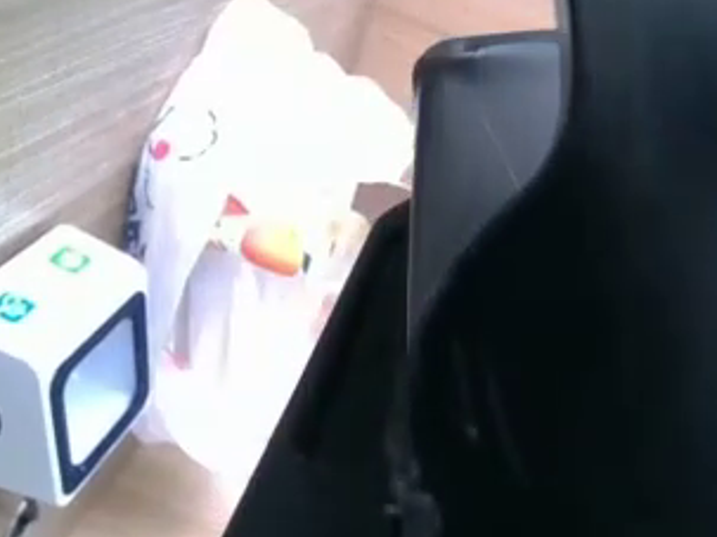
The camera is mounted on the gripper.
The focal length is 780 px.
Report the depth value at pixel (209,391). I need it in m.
around 0.612 m
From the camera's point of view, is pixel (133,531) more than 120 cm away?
no
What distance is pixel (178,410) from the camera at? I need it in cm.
around 58.8 cm
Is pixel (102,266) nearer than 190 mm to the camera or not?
no
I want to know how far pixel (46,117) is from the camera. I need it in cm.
around 39.2 cm
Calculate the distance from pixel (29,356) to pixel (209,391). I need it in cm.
around 25.6 cm
